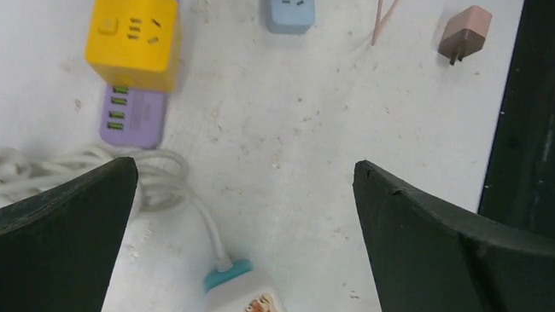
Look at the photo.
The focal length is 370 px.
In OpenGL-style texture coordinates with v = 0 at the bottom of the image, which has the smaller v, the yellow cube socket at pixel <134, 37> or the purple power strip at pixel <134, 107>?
the purple power strip
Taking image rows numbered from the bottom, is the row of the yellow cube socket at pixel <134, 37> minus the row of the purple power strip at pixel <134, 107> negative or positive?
positive
